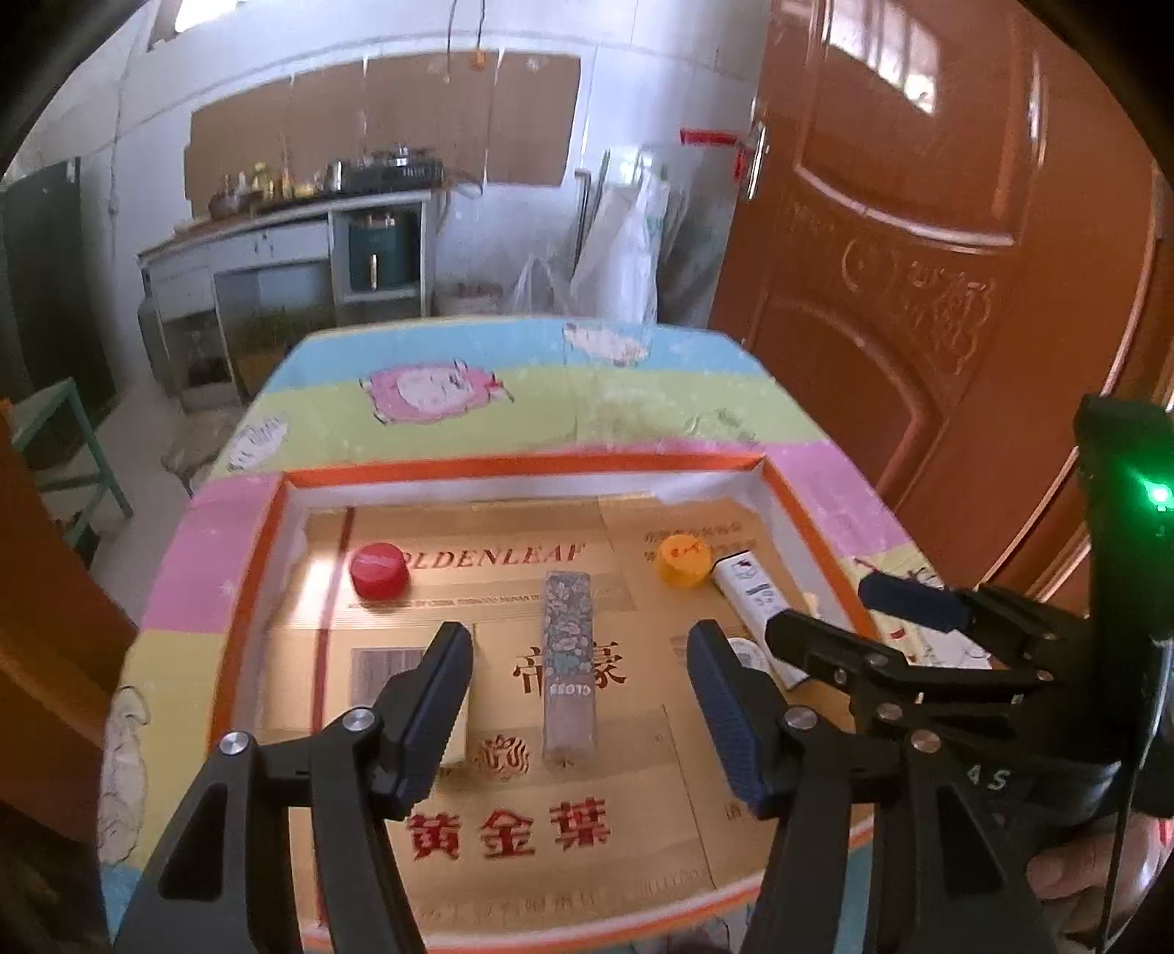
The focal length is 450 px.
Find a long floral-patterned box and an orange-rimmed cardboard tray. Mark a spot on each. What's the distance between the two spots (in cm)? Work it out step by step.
Long floral-patterned box: pixel (567, 665), depth ≈ 16.8 cm
Orange-rimmed cardboard tray: pixel (254, 558), depth ≈ 17.3 cm
Offset across the image ≈ 15.6 cm
Depth offset = 17.3 - 16.8 = 0.5 cm
Distance = √(offset across the image² + depth offset²) = √(15.6² + 0.5²) = 15.6 cm
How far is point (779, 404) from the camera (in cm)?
42.0
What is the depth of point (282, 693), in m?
0.154
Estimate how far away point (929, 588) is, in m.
0.156
